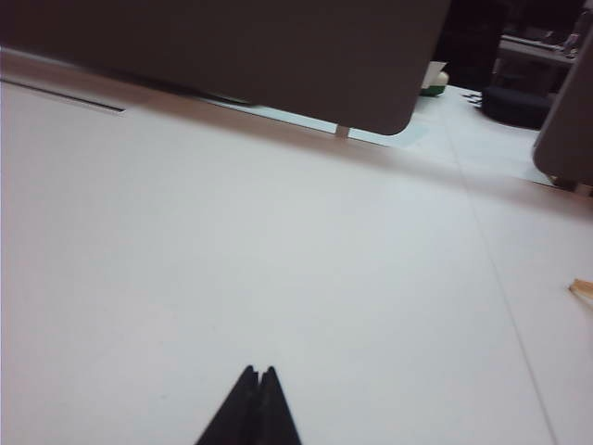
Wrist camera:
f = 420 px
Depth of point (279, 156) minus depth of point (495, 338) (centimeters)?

Close to 24.9 cm.

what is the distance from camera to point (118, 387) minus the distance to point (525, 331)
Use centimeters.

I'd say -12.5 cm.

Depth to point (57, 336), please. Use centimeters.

The depth is 27.5 cm.

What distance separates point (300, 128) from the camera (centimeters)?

It's about 73.5 cm away.

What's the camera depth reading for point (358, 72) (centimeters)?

The camera is 67.0 cm from point (358, 72).

